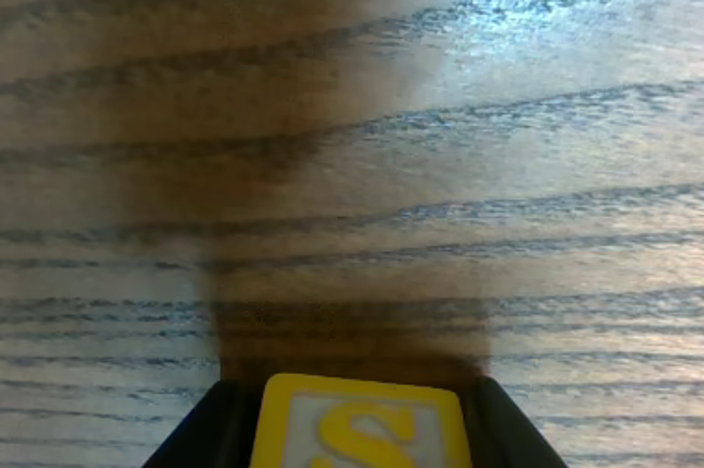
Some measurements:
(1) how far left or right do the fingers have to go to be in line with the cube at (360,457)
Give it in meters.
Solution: right 0.004 meters
